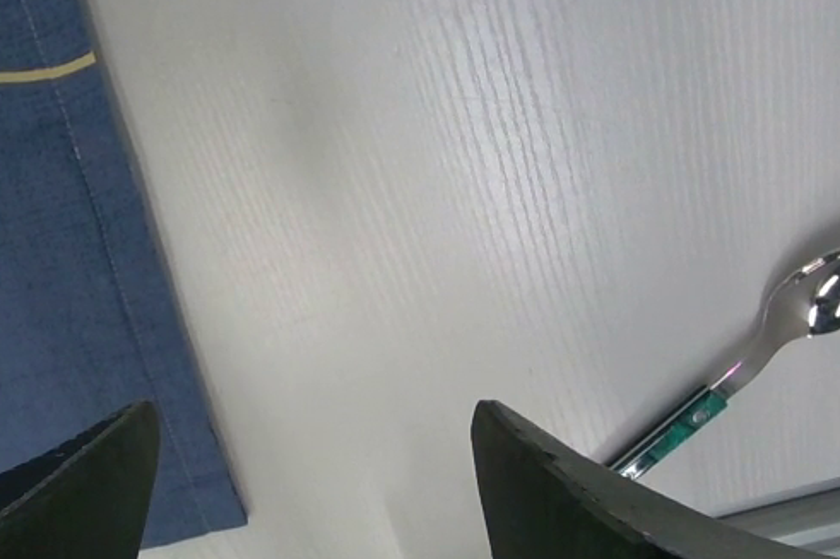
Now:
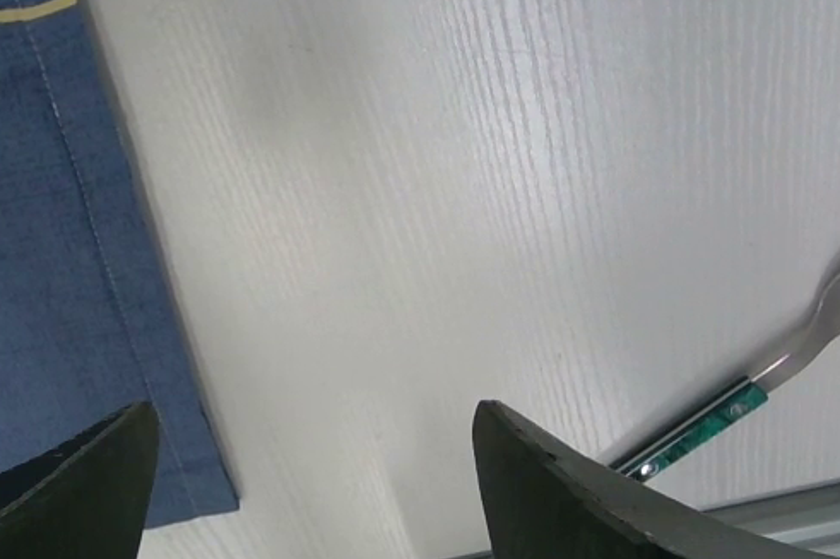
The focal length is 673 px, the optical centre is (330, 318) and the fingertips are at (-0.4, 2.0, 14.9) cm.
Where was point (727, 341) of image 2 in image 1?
[686, 351]
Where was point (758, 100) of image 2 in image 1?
[685, 133]
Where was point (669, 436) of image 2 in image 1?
[640, 445]
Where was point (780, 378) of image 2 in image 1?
[736, 385]
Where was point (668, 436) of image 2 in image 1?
[639, 445]
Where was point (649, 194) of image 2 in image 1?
[597, 219]
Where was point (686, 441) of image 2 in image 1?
[656, 450]
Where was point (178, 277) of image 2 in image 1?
[186, 302]
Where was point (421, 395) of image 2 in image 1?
[408, 413]
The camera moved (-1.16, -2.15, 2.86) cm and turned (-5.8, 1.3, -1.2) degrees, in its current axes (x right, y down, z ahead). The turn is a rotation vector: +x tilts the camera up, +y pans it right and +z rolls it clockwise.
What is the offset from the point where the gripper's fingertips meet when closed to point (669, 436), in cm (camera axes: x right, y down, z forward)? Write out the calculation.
In image 1: (640, 445)
Lens distortion: small
Corrected for the turn = (640, 445) rotated by (5.8, -1.3, 1.2) degrees = (616, 381)
Parallax in y = 381 - 436 = -55 px
Pixels from centre = 381 - 318 = 63 px
Depth = (focal length * move down - pixels from centre * move ahead) / parallax = (673 * (-2.15) - 63 * 2.86) / (-55) = (-1446.95 - 180.18) / (-55) = -1627.13 / (-55) = 29.6 cm
Right of the camera ~ 15.1 cm
Down from the camera ~ 5.3 cm
Offset = (right, down, depth) - fingertips = (15.1, 5.3, 29.6) - (-0.4, 2.0, 14.9) = (15.5, 3.3, 14.7) cm
Between the fingers? no
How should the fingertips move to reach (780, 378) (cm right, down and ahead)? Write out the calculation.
In image 1: (736, 385)
Lens distortion: small
Corrected for the turn = (736, 385) rotated by (5.8, -1.3, 1.2) degrees = (713, 324)
Parallax in x = 713 - 780 = -67 px
Pixels from centre = 713 - 330 = 383 px
Depth = (focal length * move right - pixels from centre * move ahead) / parallax = (673 * (-1.16) - 383 * 2.86) / (-67) = (-780.68 - 1095.38) / (-67) = -1876.06 / (-67) = 28.0 cm
Right of the camera ~ 19.0 cm
Down from the camera ~ 2.5 cm
Offset = (right, down, depth) - fingertips = (19.0, 2.5, 28.0) - (-0.4, 2.0, 14.9) = (19.4, 0.5, 13.1) cm
Between the fingers? no
